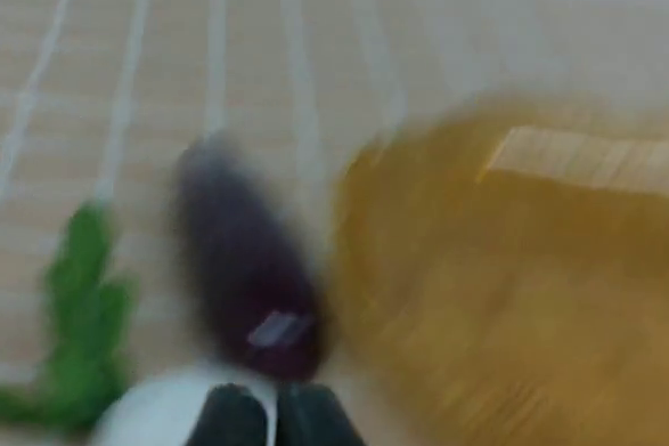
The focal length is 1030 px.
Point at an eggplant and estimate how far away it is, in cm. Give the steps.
Position in the image: (246, 272)
Edges: (191, 287), (295, 241)
Apparent size = √((295 − 191)² + (287 − 241)²) = 114 px
Real size ≈ 4.2 cm
Distance from the camera = focal length × real size ÷ apparent size = 1030 × 4.2 ÷ 114 = 37.9 cm
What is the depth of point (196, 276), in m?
0.376
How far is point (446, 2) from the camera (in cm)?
64.5
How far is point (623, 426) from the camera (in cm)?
36.0
